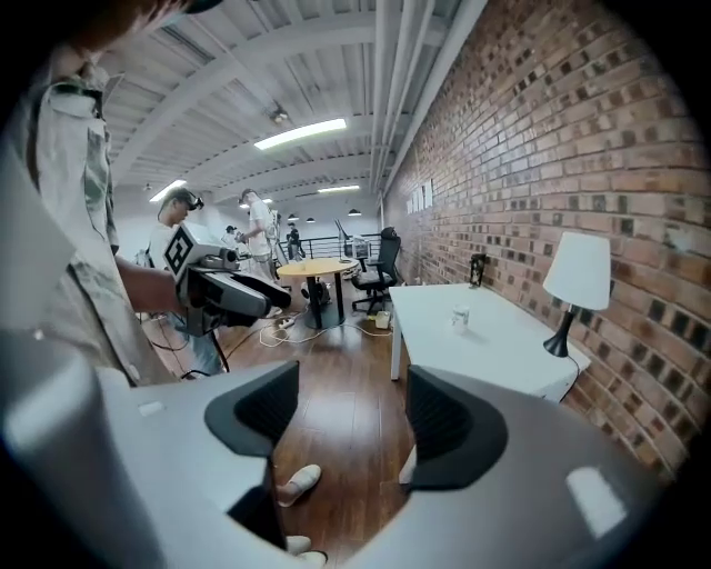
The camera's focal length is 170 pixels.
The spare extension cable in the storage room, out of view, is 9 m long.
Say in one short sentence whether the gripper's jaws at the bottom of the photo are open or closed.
The gripper's jaws are open.

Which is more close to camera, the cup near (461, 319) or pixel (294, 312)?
cup near (461, 319)

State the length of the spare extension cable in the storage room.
9 m

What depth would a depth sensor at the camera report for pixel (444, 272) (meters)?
1.54

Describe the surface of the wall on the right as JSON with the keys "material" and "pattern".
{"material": "brick", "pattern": "rows of reddish-brown bricks with scattered dark ones"}

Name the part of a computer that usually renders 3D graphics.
The graphics card (GPU)

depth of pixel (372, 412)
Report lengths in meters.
0.97

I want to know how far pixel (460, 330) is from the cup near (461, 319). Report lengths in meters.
0.05

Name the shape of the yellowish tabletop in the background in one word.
Round

